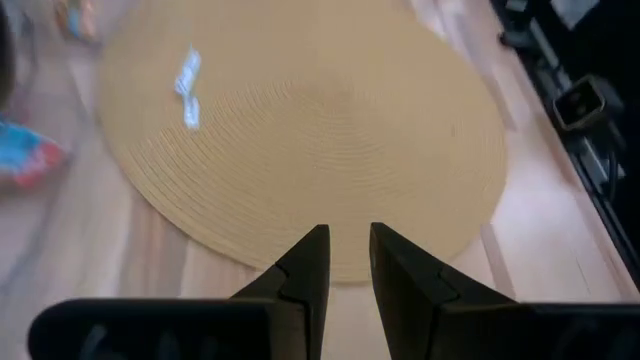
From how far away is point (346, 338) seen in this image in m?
0.20

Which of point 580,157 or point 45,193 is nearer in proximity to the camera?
point 45,193

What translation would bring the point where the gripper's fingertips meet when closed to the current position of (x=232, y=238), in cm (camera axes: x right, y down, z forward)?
(-6.9, 1.7, 10.3)

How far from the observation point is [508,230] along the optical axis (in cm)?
27.4

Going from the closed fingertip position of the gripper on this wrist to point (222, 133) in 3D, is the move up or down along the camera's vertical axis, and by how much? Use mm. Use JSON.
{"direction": "up", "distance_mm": 58}

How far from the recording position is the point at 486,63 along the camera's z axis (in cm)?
39.8

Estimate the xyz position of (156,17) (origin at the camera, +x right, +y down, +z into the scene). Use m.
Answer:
(-0.155, -0.155, 0.299)

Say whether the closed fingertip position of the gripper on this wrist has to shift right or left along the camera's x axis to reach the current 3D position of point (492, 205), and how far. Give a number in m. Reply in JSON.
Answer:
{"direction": "right", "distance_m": 0.138}

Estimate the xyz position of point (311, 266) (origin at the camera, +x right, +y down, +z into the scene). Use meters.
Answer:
(-0.002, 0.019, 0.073)

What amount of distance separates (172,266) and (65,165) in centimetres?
10.0

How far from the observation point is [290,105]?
282mm

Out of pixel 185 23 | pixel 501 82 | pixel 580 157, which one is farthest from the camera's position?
pixel 501 82

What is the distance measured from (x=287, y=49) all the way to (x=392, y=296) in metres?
0.29

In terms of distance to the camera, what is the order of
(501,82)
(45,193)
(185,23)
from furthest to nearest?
(501,82) > (185,23) > (45,193)

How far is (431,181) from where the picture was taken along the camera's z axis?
27.7 cm

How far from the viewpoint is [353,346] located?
198 mm

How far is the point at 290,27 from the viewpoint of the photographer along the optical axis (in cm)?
33.7

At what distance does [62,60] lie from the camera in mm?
251

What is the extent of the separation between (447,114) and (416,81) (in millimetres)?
49

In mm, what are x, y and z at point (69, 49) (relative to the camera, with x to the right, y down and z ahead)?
(-203, -108, 258)

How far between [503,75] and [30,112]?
0.46m

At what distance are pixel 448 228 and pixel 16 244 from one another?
0.930 feet

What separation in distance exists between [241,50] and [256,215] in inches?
6.65

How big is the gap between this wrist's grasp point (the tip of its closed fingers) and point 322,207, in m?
0.13

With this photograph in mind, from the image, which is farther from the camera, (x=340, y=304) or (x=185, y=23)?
(x=185, y=23)

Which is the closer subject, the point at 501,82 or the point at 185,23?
the point at 185,23

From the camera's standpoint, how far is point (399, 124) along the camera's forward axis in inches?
11.92
